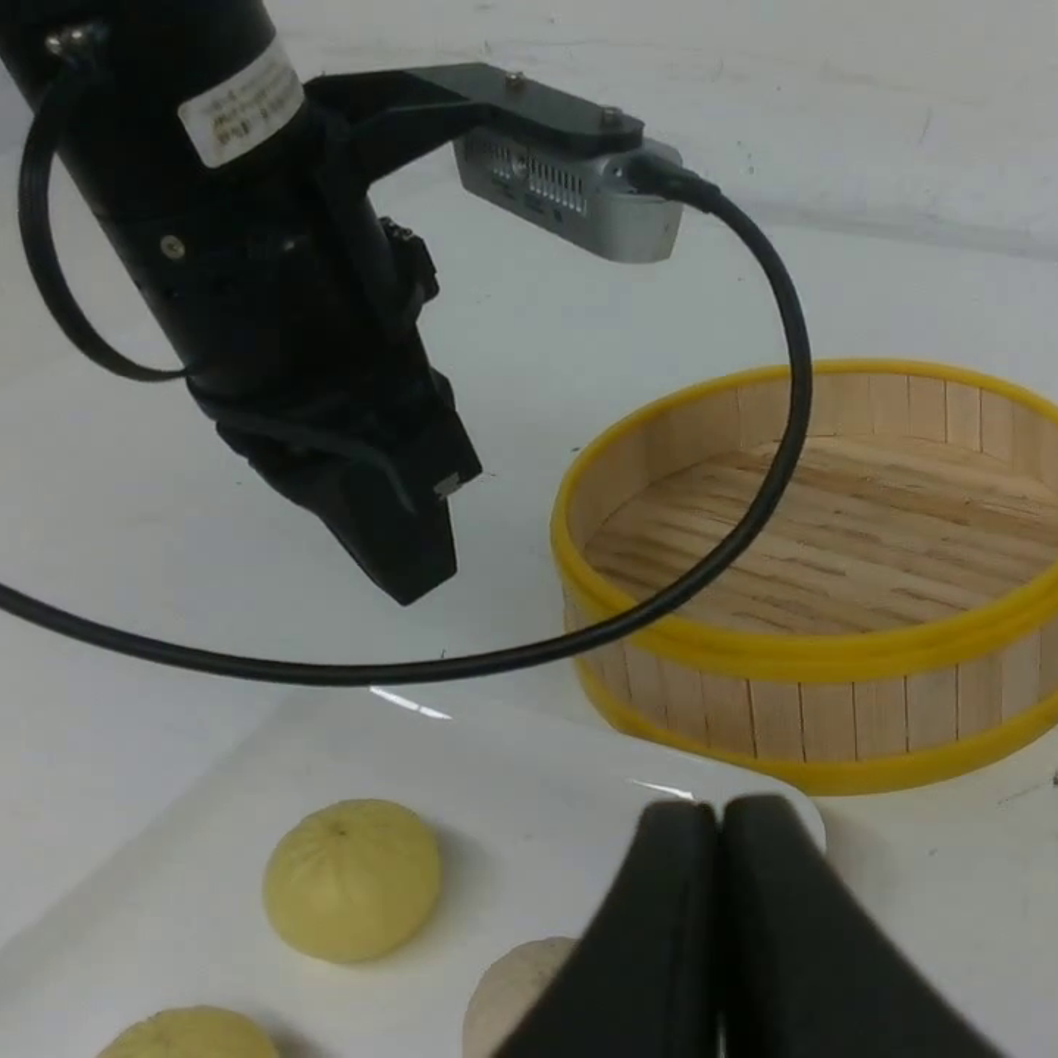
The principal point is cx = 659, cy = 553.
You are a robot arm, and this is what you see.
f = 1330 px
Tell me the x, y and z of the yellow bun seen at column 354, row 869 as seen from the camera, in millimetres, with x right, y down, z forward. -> -96, 99, 418
